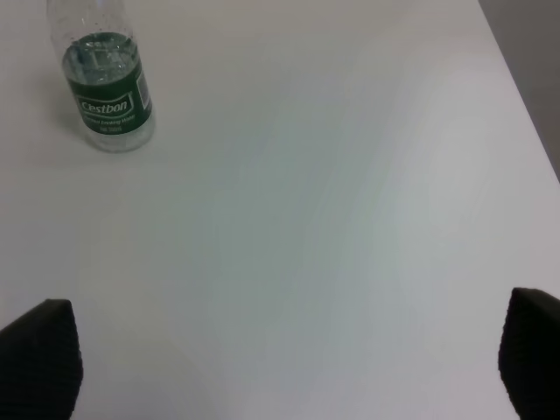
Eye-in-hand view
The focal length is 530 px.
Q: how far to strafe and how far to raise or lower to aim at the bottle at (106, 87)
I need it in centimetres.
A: left 11.8, then up 0.7
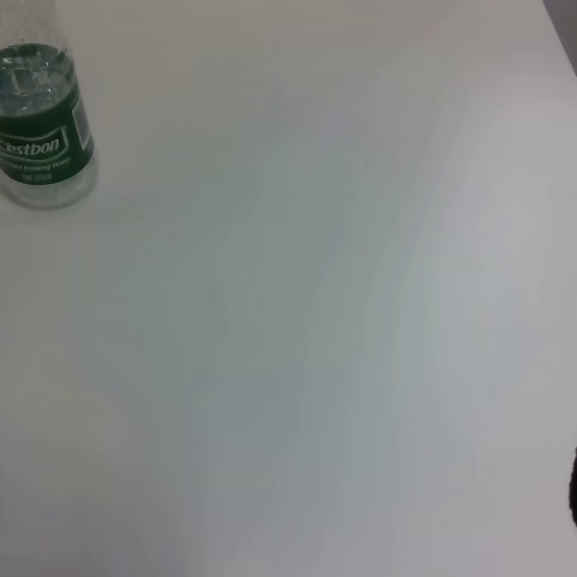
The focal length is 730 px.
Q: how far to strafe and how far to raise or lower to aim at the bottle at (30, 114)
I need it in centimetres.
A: left 11.8, then up 1.0
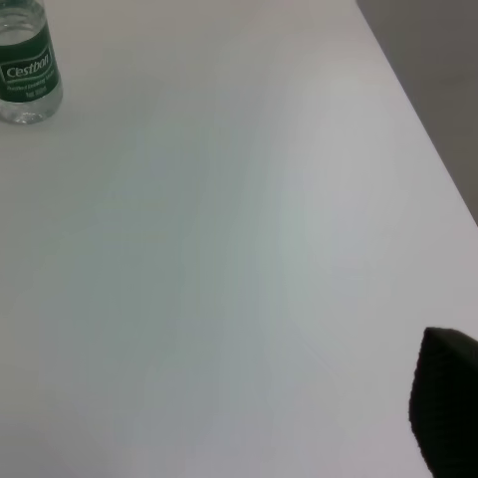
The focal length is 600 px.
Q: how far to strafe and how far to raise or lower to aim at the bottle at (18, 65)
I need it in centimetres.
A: left 10.0, then up 2.0
